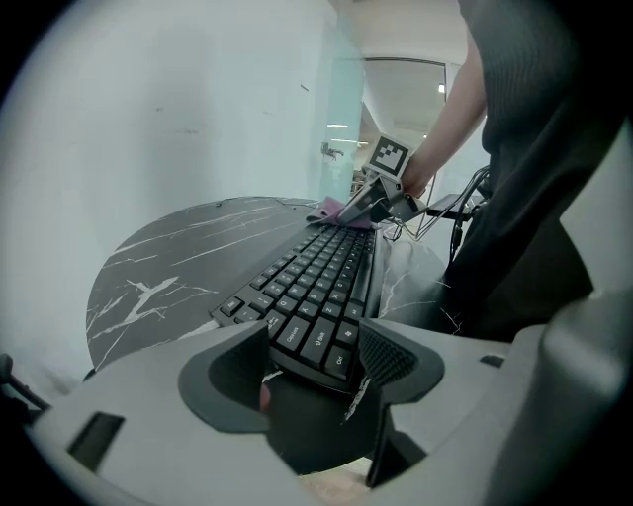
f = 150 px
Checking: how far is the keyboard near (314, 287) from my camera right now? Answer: Depth: 15cm.
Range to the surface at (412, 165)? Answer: About 22cm from the camera.
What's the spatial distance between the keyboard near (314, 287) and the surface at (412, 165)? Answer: The distance is about 27cm.
